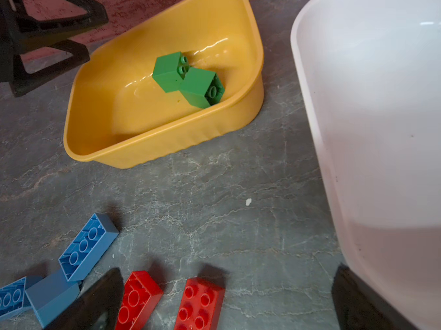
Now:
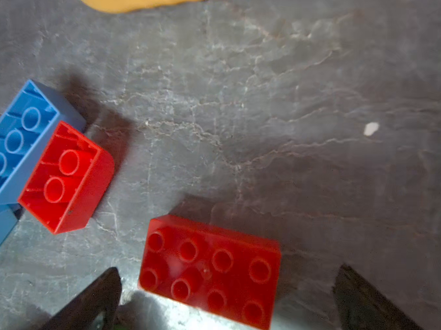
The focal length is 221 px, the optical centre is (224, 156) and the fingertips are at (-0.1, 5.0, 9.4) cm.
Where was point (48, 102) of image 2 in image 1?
[100, 223]
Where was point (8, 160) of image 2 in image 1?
[79, 256]
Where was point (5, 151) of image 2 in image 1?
[78, 251]
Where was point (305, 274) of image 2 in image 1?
[228, 287]
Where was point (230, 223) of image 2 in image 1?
[189, 266]
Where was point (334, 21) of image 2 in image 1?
[227, 153]
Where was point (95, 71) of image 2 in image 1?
[120, 197]
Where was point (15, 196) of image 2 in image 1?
[81, 275]
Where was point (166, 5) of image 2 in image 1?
[151, 160]
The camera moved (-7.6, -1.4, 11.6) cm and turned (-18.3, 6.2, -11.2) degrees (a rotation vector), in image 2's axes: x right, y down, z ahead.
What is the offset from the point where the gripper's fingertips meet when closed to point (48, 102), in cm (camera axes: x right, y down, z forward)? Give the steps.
Match in image 1: (100, 223)
Lens distortion: small, but non-square pixels can throw off triangulation
Depth ≈ 13.3 cm
Right of the camera ≈ -10.7 cm
Down from the camera ≈ -3.0 cm
Offset = (right, down, depth) - fingertips = (-10.7, -3.0, 13.3) - (-0.1, 5.0, 9.4) = (-10.6, -8.0, 3.9) cm
Between the fingers? no
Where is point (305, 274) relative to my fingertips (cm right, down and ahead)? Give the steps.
Match in image 1: (228, 287)
Lens distortion: small
Corrected for the turn = (228, 287) rotated by (18.3, -6.2, 11.2) degrees = (189, 202)
Parallax in x = 189 - 305 = -116 px
Pixels from centre = 189 - 224 = -35 px
Depth = (focal length * move right - pixels from centre * move ahead) / parallax = (221 * (-7.6) - (-35) * 11.6) / (-116) = (-1679.6 - (-406)) / (-116) = -1273.6 / (-116) = 11.0 cm
Right of the camera ≈ 4.0 cm
Down from the camera ≈ 5.6 cm
Offset = (right, down, depth) - fingertips = (4.0, 5.6, 11.0) - (-0.1, 5.0, 9.4) = (4.1, 0.6, 1.6) cm
Between the fingers? maybe
